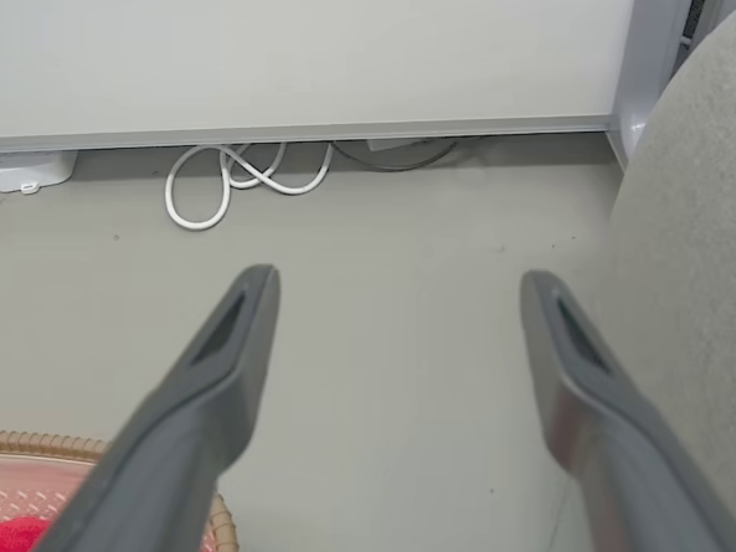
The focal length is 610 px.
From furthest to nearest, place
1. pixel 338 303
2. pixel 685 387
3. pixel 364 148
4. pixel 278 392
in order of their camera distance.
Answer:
1. pixel 364 148
2. pixel 338 303
3. pixel 278 392
4. pixel 685 387

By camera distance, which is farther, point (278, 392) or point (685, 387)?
point (278, 392)

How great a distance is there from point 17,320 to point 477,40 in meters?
0.53

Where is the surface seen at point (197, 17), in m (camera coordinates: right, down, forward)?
(-0.165, -0.251, 0.587)

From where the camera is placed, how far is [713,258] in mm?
237

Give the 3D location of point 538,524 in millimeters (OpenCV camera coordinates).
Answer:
(124, 181, 439)

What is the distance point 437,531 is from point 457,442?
0.07m

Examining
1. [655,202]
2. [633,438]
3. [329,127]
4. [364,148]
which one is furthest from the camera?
[364,148]

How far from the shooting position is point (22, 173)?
75.6 cm

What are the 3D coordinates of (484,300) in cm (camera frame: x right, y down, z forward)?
(11.2, 2.4, 58.2)

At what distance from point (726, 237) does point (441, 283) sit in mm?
381

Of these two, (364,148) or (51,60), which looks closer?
(51,60)

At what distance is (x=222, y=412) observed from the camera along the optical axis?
0.08 metres

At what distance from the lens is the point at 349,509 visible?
0.46m

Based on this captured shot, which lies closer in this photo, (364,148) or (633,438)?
(633,438)

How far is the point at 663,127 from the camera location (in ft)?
1.02

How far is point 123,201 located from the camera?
28.96 inches

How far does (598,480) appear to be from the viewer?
2.83 inches

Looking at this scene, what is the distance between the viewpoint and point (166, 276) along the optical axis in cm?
64.5

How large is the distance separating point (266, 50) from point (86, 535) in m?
0.61

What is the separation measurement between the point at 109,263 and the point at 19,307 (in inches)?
3.76

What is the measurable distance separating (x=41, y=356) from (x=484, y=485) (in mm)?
424

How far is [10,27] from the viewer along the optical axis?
23.95 inches
